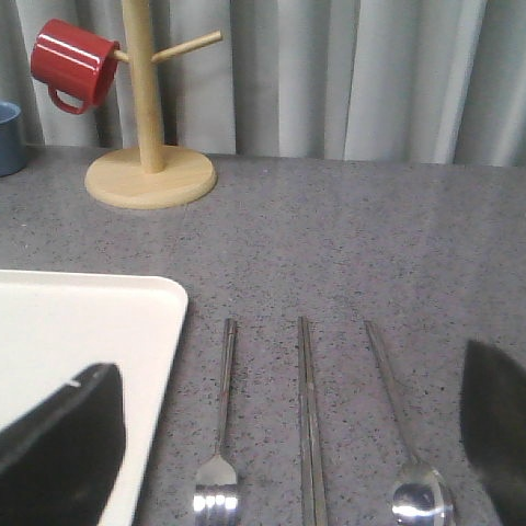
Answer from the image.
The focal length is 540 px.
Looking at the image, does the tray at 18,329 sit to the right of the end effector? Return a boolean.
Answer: false
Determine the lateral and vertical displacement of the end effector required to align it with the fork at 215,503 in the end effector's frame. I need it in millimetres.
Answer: The sideways and vertical offset from the gripper's axis to the fork at 215,503 is 44 millimetres left and 174 millimetres down.
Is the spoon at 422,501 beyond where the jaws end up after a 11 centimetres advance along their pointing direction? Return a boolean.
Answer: true
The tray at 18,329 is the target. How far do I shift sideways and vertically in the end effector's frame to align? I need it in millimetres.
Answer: The sideways and vertical offset from the gripper's axis to the tray at 18,329 is 213 millimetres left and 134 millimetres down.
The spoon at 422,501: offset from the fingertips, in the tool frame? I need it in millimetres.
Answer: It's 76 millimetres right, 180 millimetres down and 151 millimetres forward in the gripper's frame.
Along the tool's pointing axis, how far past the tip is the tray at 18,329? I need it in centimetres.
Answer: 27.4 centimetres or so.
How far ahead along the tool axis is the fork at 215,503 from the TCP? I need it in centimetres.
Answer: 14.2 centimetres ahead.
